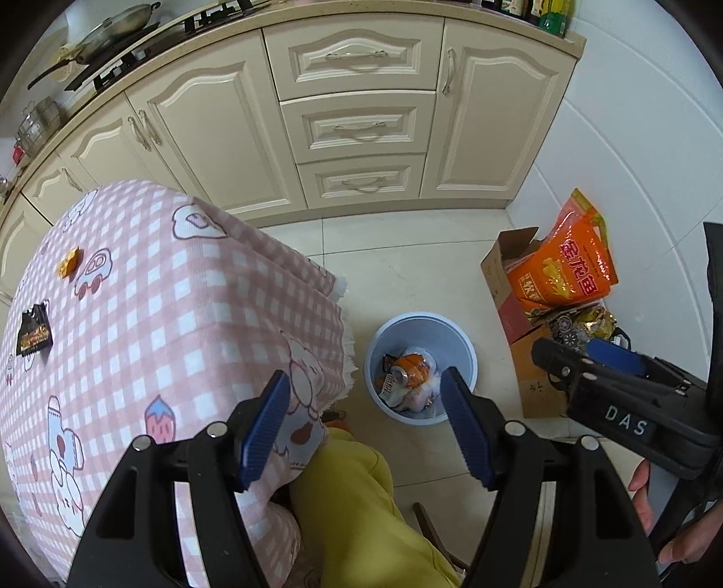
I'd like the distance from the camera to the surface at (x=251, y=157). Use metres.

Estimated at 0.701 m.

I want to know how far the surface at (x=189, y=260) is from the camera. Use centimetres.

Roughly 15.2 cm from the viewpoint.

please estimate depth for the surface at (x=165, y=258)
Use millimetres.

Somewhere near 153 mm.

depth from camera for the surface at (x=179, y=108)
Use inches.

It's 18.6 in away.

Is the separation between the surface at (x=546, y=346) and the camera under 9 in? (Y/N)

Y.

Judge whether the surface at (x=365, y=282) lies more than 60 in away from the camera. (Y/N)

N.

